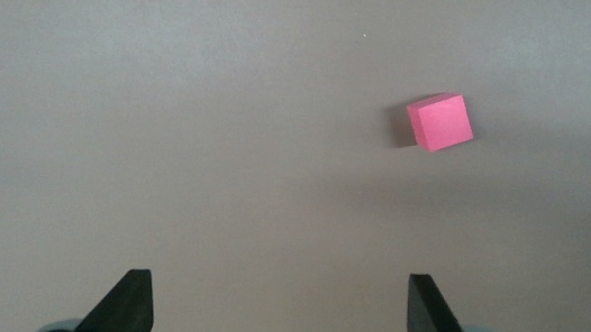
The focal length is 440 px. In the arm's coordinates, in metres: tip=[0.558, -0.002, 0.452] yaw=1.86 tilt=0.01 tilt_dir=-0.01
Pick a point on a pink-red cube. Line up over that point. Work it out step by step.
Pink-red cube: at (441, 120)
Where the gripper would land: (301, 147)
Error right in the picture ≈ 0.180 m
Error up in the picture ≈ 0.039 m
Picture right, in the arm's axes = (cos(yaw), sin(yaw)) = (cos(1.86), sin(1.86)) = (-0.285, 0.958)
Picture up, in the arm's axes = (-sin(yaw), cos(yaw)) = (-0.958, -0.285)
Move = error right · picture right + error up · picture up = 0.180 · (-0.285, 0.958) + 0.039 · (-0.958, -0.285) = (-0.089, 0.161) m
New position = tip + move = (0.558, -0.002) + (-0.089, 0.161) = (0.469, 0.159) m
Length of the move = √((-0.089)² + 0.161²) = 0.184 m
Already lined up (within 0.02 m)? 0.184 ≥ 0.02, so no
